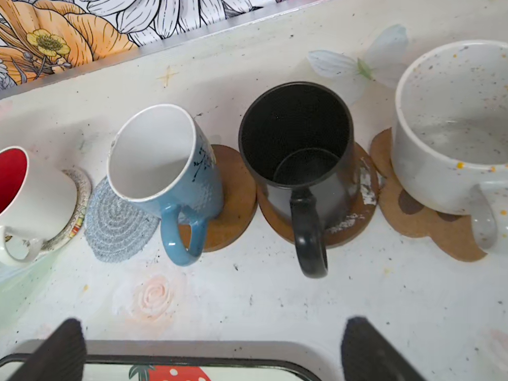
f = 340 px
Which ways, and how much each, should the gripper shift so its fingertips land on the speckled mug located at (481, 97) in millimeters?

205 millimetres right; 0 millimetres up; 179 millimetres forward

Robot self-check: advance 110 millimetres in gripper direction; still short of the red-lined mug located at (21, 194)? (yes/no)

Yes

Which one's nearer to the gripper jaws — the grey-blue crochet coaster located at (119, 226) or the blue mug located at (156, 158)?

The blue mug

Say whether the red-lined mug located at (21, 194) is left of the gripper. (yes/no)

Yes

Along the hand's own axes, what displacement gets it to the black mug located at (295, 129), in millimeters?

77 millimetres right; 40 millimetres down; 213 millimetres forward

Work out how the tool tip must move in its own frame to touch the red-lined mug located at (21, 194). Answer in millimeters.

193 millimetres left; 115 millimetres down; 230 millimetres forward

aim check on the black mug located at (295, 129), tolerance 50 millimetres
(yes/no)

No

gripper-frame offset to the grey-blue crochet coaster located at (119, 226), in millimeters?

102 millimetres left; 166 millimetres down; 243 millimetres forward

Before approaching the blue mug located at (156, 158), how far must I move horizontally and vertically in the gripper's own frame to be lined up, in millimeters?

49 millimetres left; 70 millimetres down

